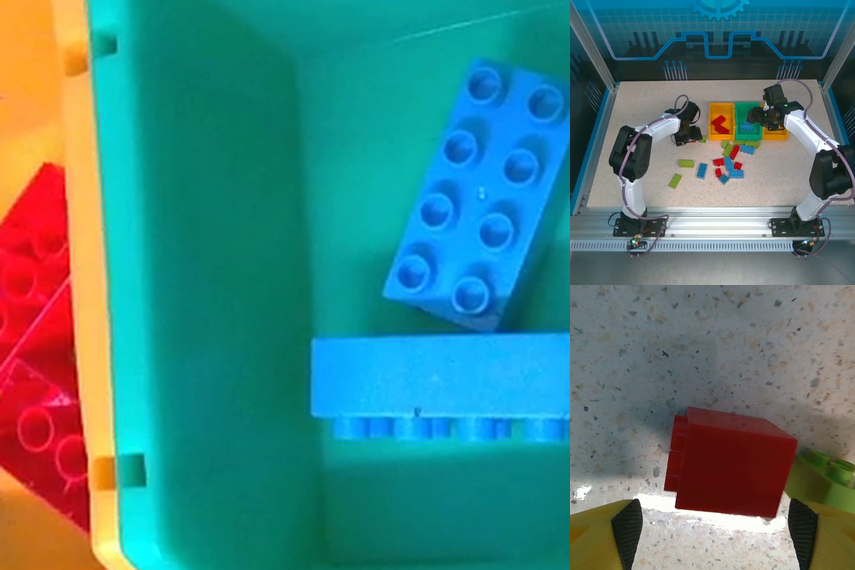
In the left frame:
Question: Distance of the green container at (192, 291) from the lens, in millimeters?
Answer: 200 millimeters.

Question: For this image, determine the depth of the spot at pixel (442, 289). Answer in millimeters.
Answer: 214 millimeters.

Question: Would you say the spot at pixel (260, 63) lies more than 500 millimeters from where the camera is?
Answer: No.

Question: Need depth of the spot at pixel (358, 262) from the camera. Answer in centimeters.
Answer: 25 centimeters.

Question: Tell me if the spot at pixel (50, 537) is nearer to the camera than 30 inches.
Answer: Yes.

